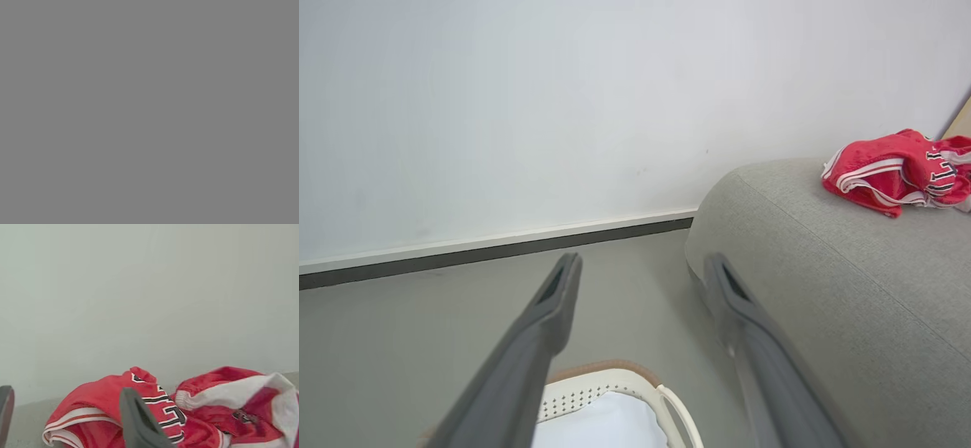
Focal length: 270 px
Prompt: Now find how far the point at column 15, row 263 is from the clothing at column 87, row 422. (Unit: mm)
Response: Straight line: 449 mm.

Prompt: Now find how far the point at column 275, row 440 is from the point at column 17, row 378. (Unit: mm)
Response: Straight line: 568 mm.

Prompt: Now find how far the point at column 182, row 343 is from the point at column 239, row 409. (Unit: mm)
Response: Straight line: 549 mm.

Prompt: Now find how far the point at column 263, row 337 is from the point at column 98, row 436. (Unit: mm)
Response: Straight line: 904 mm.

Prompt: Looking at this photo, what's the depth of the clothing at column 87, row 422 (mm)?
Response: 294 mm.

